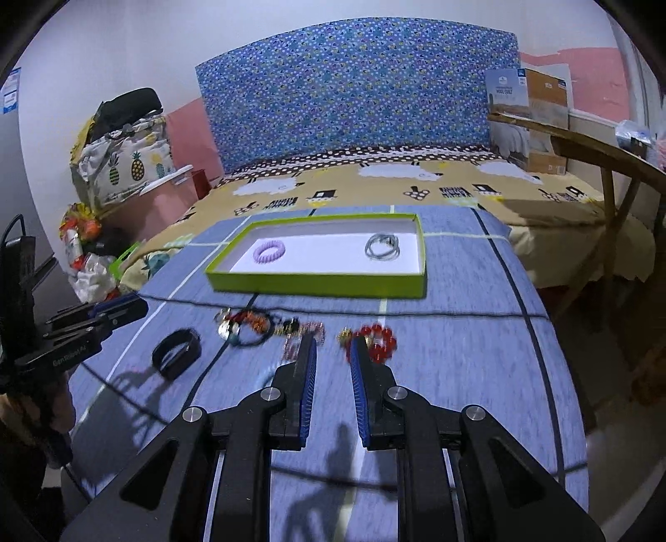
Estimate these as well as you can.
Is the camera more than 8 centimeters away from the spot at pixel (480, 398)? yes
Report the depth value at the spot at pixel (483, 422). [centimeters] 5.8 centimeters
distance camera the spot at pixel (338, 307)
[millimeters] 270 millimeters
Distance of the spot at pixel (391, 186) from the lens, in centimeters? 78.2 centimeters
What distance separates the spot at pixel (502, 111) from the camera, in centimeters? 86.7 centimeters
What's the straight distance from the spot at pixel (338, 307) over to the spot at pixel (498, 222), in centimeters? 32.8 centimeters
